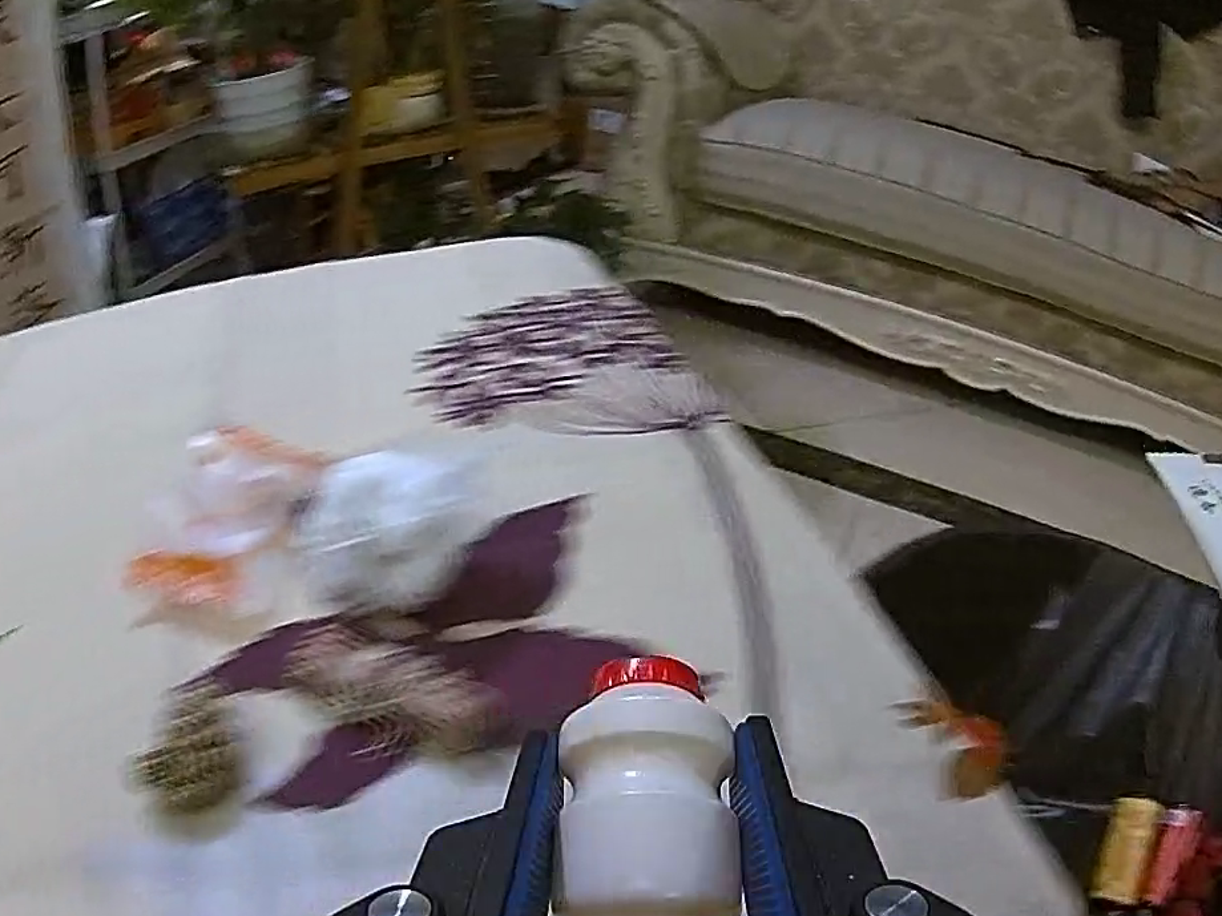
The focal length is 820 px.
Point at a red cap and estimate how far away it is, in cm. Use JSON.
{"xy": [648, 676], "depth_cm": 11.9}
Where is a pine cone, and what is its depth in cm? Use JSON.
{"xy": [190, 762], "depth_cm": 17.2}
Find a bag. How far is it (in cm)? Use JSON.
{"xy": [1099, 632], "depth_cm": 37.6}
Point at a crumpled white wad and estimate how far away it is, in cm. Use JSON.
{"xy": [387, 516], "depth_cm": 19.7}
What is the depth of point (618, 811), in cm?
10.1
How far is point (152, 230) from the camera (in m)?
1.14
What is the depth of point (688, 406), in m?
0.30
